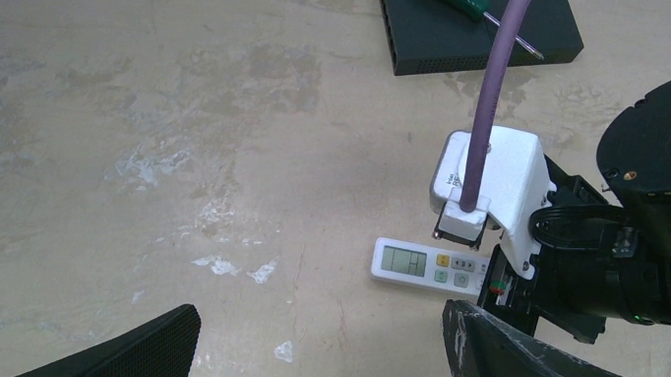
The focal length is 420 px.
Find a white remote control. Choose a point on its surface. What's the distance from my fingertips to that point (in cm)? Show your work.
Where the fingertips would meet: pixel (325, 307), depth ≈ 14.8 cm
White remote control: pixel (413, 264), depth ≈ 36.3 cm
Ahead = object depth − fingertip depth = 36.3 − 14.8 = 21.5 cm
Right of the fingertips ≈ 6.4 cm
Down from the fingertips ≈ -0.2 cm
Distance = √(ahead² + right² + down²) = √(21.5² + 6.4² + (-0.2)²) = 22.4 cm
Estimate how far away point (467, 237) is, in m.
0.205
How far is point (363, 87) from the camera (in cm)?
42.9
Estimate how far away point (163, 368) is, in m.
0.113
